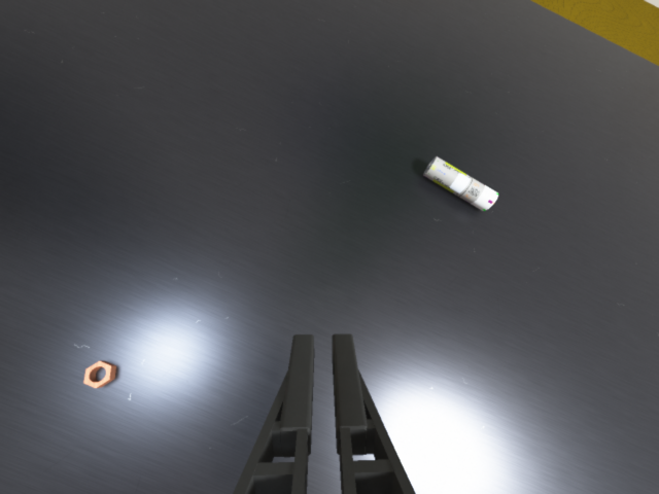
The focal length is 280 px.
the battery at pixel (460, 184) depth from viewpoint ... 26.6 cm
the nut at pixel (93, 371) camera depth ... 16.5 cm
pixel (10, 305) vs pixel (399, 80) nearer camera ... pixel (10, 305)
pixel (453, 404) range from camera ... 20.7 cm
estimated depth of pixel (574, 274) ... 27.8 cm
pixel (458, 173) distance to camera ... 26.6 cm
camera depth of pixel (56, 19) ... 25.9 cm
